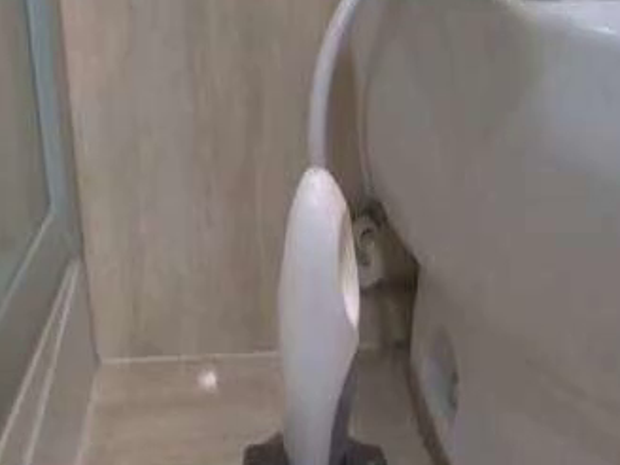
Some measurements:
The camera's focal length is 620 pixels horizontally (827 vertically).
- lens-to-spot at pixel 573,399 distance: 447 mm
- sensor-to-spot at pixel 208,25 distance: 764 mm
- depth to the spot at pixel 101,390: 808 mm
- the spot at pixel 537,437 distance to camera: 512 mm
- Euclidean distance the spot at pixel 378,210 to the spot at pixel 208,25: 274 mm
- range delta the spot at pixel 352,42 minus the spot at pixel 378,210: -116 mm
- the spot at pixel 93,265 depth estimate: 810 mm
